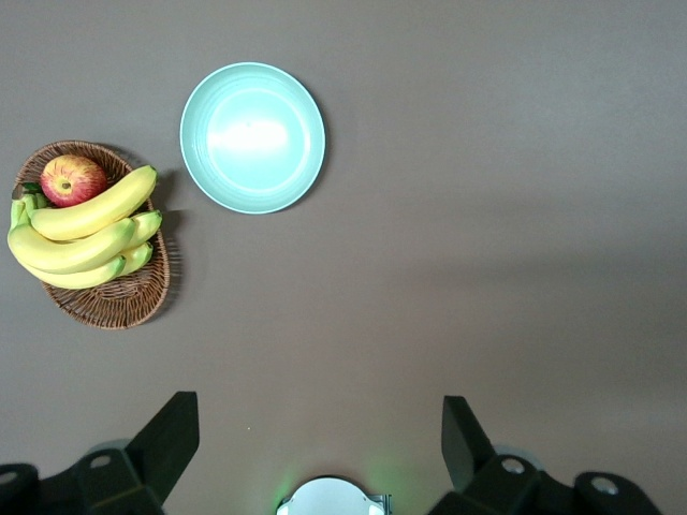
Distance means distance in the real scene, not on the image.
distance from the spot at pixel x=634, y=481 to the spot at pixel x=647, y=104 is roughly 600 mm
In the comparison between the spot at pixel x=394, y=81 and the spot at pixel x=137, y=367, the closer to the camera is the spot at pixel x=394, y=81.
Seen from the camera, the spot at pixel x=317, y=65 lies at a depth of 557 mm.
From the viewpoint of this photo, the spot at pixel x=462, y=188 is 588 mm away.
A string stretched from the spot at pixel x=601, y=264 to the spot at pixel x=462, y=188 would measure 238 mm.
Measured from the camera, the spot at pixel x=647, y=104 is 552 mm away.
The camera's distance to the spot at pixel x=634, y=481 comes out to 692 mm.
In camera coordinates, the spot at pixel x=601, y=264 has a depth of 607 mm.
